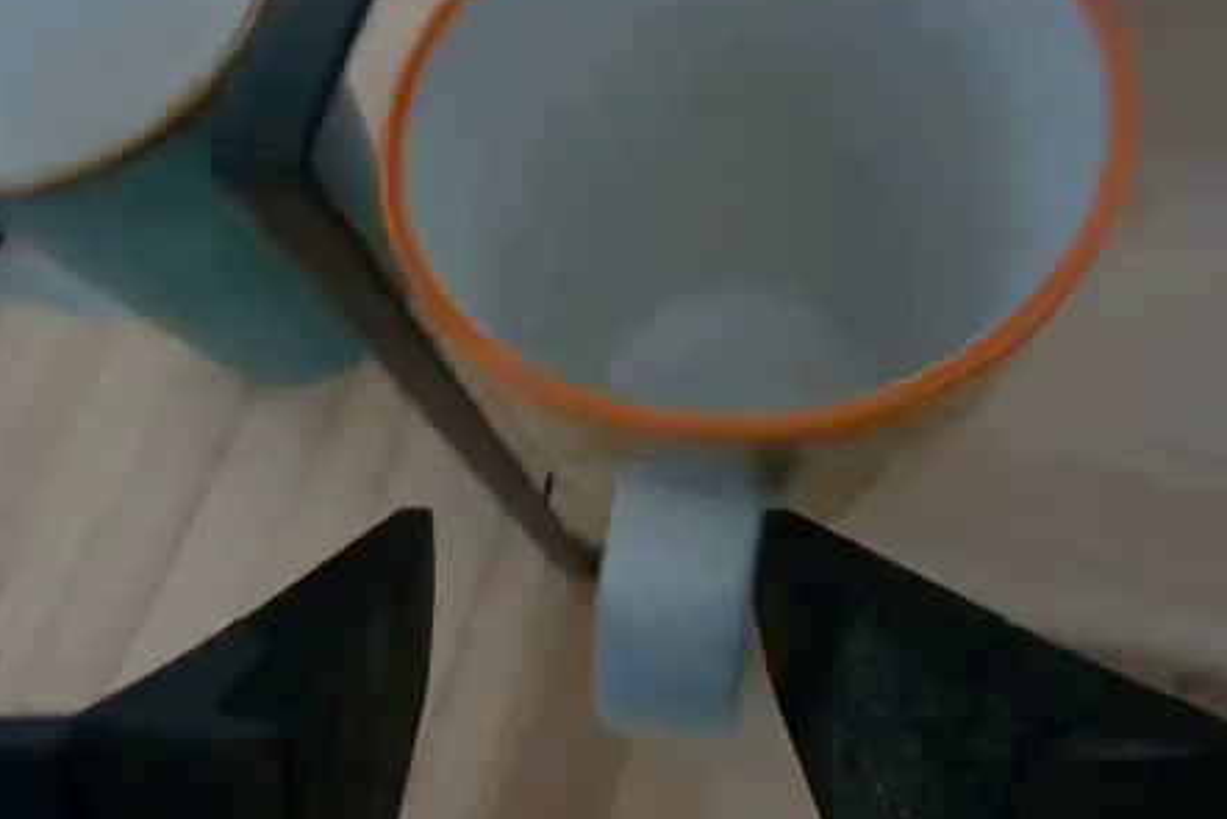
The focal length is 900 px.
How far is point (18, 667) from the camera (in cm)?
26.2
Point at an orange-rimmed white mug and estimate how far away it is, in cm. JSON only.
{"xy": [759, 148], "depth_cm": 13.0}
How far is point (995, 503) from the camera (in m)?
0.18
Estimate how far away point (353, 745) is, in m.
0.07
